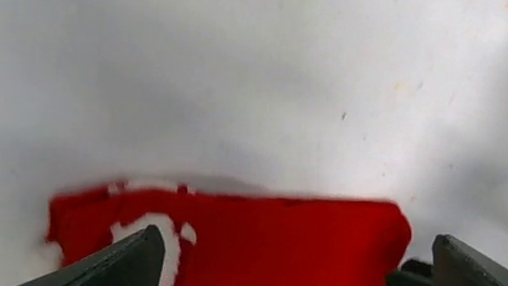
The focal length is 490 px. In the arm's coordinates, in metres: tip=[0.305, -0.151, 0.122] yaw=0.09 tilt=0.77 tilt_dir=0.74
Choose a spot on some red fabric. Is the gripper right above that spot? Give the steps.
Red fabric: at (262, 259)
Where the gripper would land: (160, 139)
Offset right in the image ≈ 0.051 m
Offset up in the image ≈ -0.086 m
Image right, in the arm's axes = (cos(yaw), sin(yaw)) = (cos(0.09), sin(0.09)) = (0.996, 0.090)
Image up, in the arm's axes = (-sin(yaw), cos(yaw)) = (-0.090, 0.996)
Move = offset right · image right + offset up · image up = 0.051 · (0.996, 0.090) + (-0.086) · (-0.090, 0.996) = (0.059, -0.081) m
Target = tip + move = (0.305, -0.151) + (0.059, -0.081) = (0.364, -0.232) m
Length of the move = √(0.059² + (-0.081)²) = 0.100 m
Lined up (within 0.02 m)? 0.100 ≥ 0.02, so no
